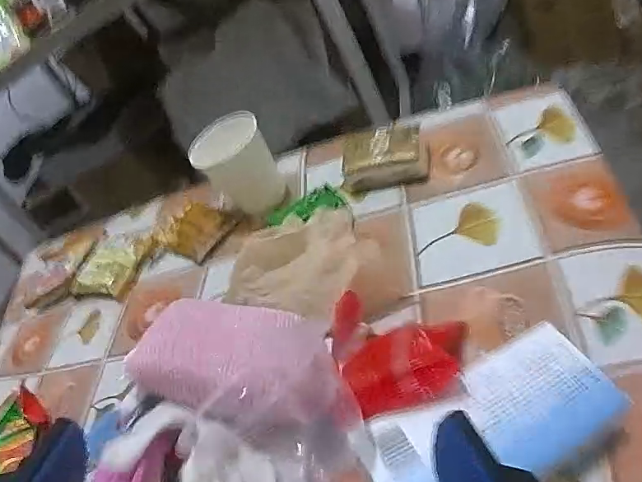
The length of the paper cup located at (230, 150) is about eleven centimetres.
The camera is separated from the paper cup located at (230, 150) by forty-eight centimetres.
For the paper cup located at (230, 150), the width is six centimetres.
